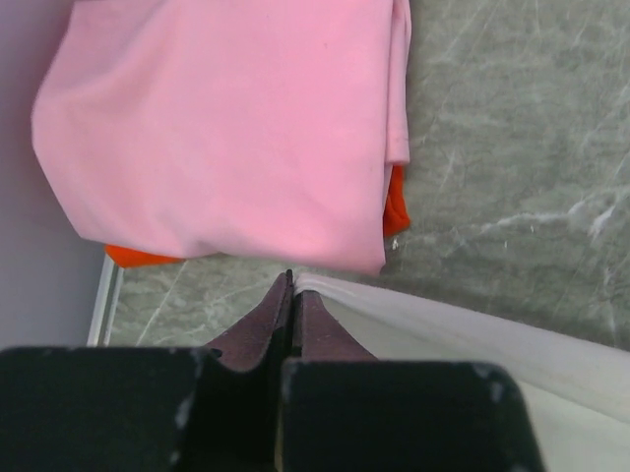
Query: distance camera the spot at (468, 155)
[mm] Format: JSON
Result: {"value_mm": 251}
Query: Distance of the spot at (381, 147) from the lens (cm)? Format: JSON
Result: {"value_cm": 19.7}
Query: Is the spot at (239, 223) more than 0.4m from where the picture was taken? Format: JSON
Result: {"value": false}
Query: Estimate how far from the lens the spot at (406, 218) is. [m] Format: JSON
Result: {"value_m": 0.247}
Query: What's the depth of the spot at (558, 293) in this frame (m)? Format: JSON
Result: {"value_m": 0.235}
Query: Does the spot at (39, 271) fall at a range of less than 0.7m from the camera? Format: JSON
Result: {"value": true}
